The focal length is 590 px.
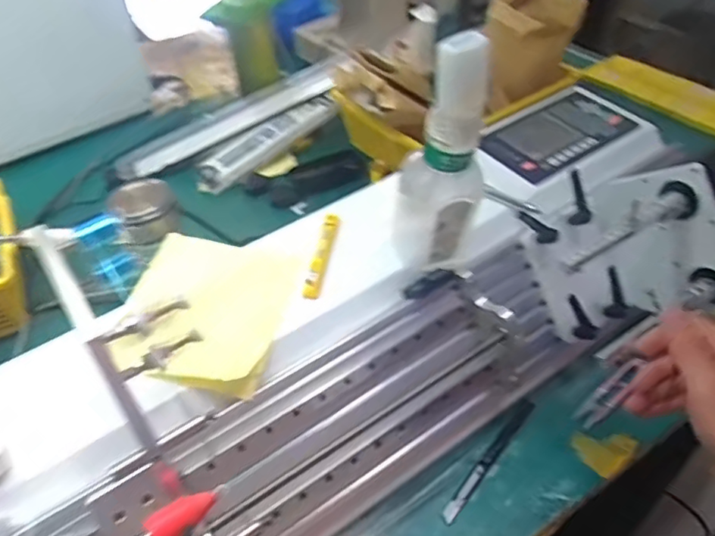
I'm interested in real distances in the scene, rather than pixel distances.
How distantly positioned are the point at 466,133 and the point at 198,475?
0.315 meters

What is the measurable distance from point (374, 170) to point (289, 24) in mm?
450

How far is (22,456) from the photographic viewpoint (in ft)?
1.339

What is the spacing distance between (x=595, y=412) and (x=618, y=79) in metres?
0.652

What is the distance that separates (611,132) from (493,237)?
207 millimetres

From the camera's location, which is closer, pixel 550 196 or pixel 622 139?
pixel 550 196

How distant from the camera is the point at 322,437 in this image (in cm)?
47.1

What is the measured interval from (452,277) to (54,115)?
754mm

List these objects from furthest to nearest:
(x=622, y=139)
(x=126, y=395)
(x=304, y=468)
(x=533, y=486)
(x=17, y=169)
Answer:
(x=17, y=169) → (x=622, y=139) → (x=533, y=486) → (x=304, y=468) → (x=126, y=395)

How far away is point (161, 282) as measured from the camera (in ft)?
1.717

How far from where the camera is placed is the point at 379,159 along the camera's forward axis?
2.787 feet

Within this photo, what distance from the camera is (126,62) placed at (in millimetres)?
898

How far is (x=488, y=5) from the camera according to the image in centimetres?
80.1

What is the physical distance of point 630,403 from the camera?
0.507 meters

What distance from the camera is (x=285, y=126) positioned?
0.870 meters

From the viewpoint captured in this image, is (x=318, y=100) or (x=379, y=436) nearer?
(x=379, y=436)

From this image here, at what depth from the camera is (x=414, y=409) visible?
0.503 m

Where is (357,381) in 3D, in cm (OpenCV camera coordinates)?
(0.0, 9.4, 48.7)

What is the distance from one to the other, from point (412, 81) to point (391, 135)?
0.073 metres

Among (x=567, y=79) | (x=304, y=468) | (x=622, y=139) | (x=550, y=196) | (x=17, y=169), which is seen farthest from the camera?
(x=17, y=169)

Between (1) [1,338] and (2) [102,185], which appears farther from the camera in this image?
(2) [102,185]

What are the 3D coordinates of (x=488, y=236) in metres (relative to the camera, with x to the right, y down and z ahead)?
(0.130, -0.031, 0.595)

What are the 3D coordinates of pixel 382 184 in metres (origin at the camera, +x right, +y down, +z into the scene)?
(0.023, -0.078, 0.550)
